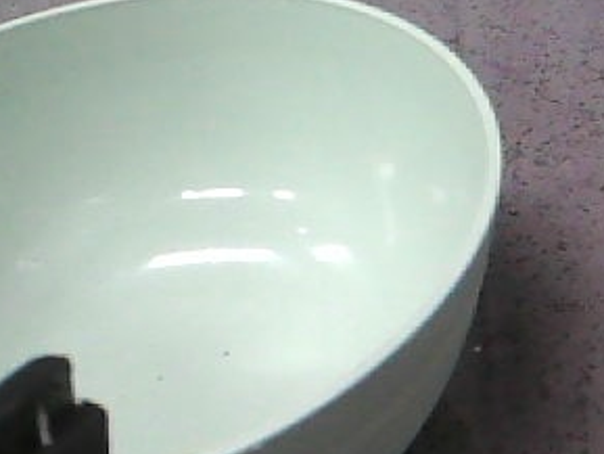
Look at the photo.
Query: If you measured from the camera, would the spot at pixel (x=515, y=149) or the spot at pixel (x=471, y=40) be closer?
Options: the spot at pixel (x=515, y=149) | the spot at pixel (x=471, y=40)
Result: the spot at pixel (x=515, y=149)
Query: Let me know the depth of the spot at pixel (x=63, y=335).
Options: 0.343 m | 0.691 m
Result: 0.343 m
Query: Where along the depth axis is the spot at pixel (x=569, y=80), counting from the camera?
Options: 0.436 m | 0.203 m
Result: 0.436 m
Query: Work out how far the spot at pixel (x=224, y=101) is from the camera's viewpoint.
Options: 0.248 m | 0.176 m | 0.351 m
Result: 0.351 m
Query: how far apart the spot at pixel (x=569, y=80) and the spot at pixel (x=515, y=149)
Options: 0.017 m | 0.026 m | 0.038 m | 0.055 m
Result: 0.055 m
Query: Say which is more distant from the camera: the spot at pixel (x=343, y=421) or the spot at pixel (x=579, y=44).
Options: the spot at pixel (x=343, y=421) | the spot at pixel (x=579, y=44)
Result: the spot at pixel (x=579, y=44)
